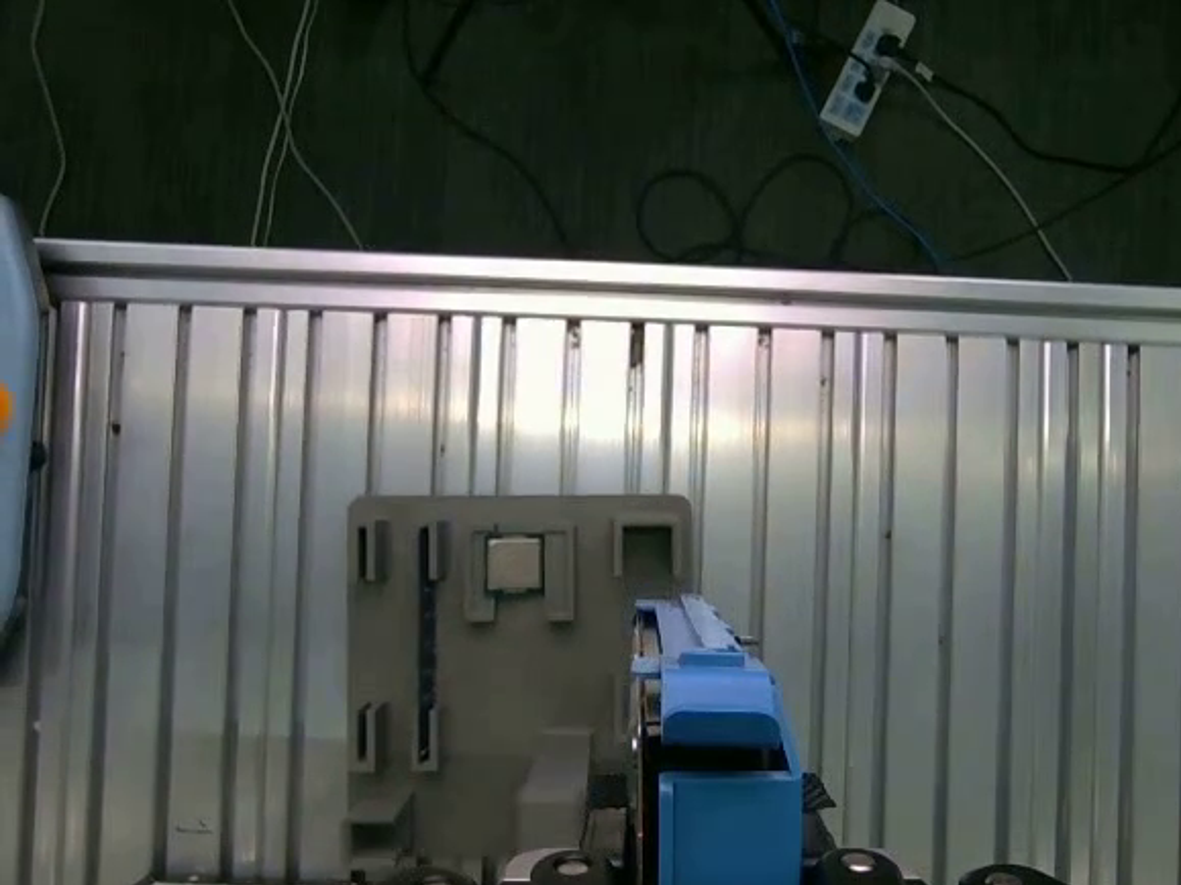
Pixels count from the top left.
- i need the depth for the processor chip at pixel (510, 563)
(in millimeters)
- 481 mm.
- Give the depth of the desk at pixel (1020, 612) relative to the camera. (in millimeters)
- 511 mm.
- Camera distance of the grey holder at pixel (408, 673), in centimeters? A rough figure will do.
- 49 cm.
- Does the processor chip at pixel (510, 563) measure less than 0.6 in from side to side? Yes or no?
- No.
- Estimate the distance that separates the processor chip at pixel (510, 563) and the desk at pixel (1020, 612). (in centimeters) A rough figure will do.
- 32 cm.
